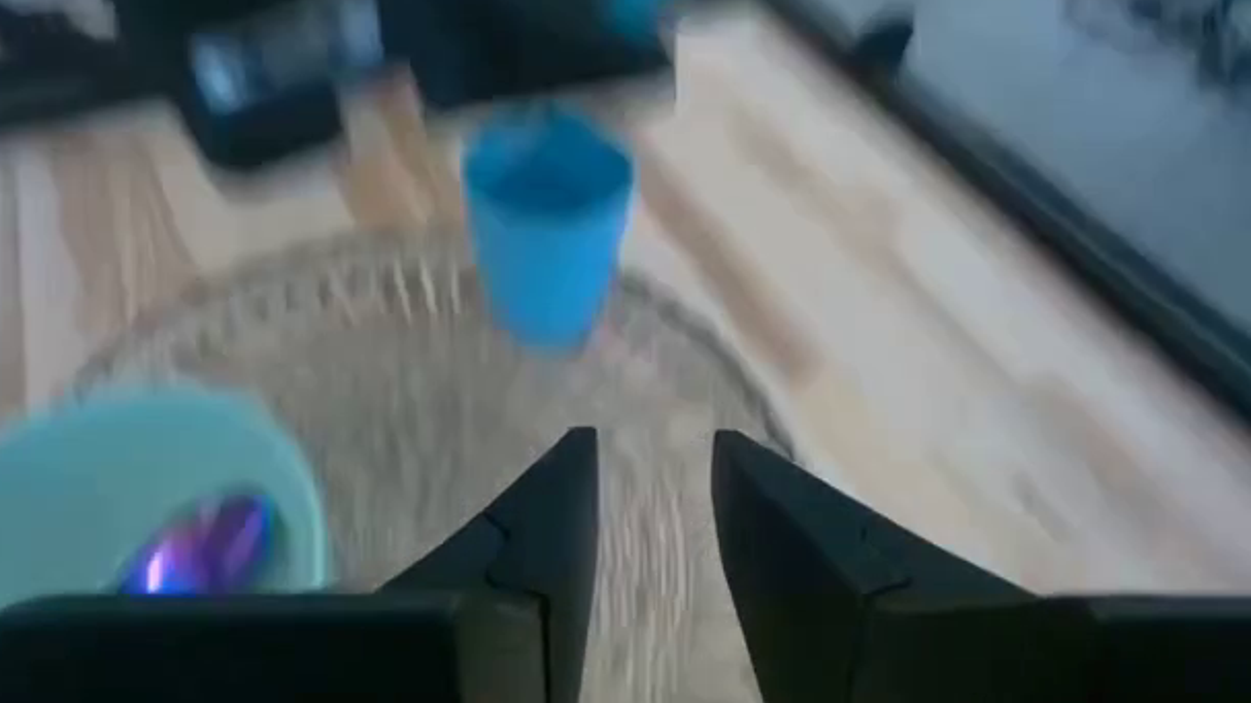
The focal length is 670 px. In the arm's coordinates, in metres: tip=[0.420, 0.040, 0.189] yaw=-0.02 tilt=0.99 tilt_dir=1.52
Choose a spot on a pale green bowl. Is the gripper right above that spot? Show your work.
Pale green bowl: pixel (62, 495)
Going straight down, the gripper lands at: (598, 672)
Offset right in the picture ≈ -0.209 m
Offset up in the picture ≈ 0.051 m
Picture right, in the arm's axes = (cos(yaw), sin(yaw)) = (cos(-0.02), sin(-0.02)) = (1.000, -0.020)
Picture up, in the arm's axes = (-sin(yaw), cos(yaw)) = (0.020, 1.000)
Move = offset right × picture right + offset up × picture up = -0.209 × (1.000, -0.020) + 0.051 × (0.020, 1.000) = (-0.208, 0.055) m
Goal = tip + move = (0.420, 0.040) + (-0.208, 0.055) = (0.212, 0.095) m
Distance to move = √((-0.208)² + 0.055²) = 0.215 m
Lined up (within 0.02 m)? 0.215 ≥ 0.02, so no
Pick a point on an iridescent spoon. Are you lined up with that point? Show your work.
Iridescent spoon: pixel (205, 555)
Going straight down, the gripper lands at: (598, 672)
Offset right in the picture ≈ -0.149 m
Offset up in the picture ≈ 0.029 m
Picture right, in the arm's axes = (cos(yaw), sin(yaw)) = (cos(-0.02), sin(-0.02)) = (1.000, -0.020)
Picture up, in the arm's axes = (-sin(yaw), cos(yaw)) = (0.020, 1.000)
Move = offset right × picture right + offset up × picture up = -0.149 × (1.000, -0.020) + 0.029 × (0.020, 1.000) = (-0.148, 0.032) m
Goal = tip + move = (0.420, 0.040) + (-0.148, 0.032) = (0.272, 0.072) m
Distance to move = √((-0.148)² + 0.032²) = 0.151 m
Lined up (within 0.02 m)? 0.151 ≥ 0.02, so no
